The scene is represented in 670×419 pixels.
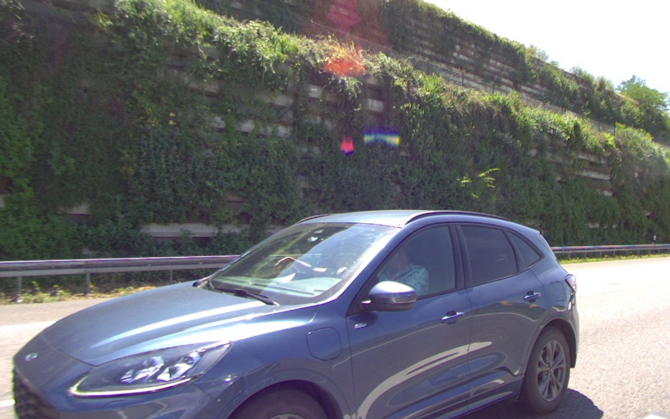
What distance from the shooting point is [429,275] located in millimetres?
4021

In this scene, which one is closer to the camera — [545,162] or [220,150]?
[220,150]

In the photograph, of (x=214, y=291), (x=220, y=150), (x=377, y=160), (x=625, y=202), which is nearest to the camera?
(x=214, y=291)

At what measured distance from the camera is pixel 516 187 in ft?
95.5

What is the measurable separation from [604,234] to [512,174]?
11.1 m

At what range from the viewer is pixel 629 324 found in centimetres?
788

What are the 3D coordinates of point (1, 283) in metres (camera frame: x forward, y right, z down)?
(12.34, -8.03, 1.72)

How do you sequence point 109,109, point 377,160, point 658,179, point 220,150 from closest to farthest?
point 109,109
point 220,150
point 377,160
point 658,179

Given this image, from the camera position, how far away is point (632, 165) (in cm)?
4094

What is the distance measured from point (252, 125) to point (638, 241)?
3329 cm

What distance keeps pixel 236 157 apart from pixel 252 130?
63.8 inches

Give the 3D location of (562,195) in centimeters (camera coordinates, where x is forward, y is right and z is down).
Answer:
(3159, 1436, -81)

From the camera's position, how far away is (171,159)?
16067 millimetres

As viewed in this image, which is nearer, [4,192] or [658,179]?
[4,192]

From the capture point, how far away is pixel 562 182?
107 ft

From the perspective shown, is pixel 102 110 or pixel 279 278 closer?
pixel 279 278

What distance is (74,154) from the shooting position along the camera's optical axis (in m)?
14.5

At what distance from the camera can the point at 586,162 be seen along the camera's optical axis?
35225mm

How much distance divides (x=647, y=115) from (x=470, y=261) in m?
66.1

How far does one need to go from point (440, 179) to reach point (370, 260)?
2092 cm

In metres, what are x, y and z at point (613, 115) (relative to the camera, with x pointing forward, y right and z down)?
(52.12, 28.81, -9.34)

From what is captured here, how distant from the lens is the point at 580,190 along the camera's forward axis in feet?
112

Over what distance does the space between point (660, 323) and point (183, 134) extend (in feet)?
46.3
